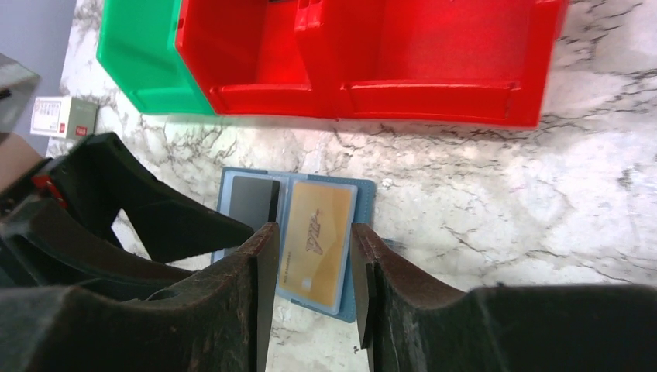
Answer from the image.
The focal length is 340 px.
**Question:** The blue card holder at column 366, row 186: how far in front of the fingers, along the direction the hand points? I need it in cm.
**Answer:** 7.6 centimetres

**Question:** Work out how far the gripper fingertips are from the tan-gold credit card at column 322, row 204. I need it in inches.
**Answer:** 4.2 inches

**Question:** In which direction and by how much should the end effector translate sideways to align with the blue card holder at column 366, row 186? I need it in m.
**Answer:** 0.033 metres right

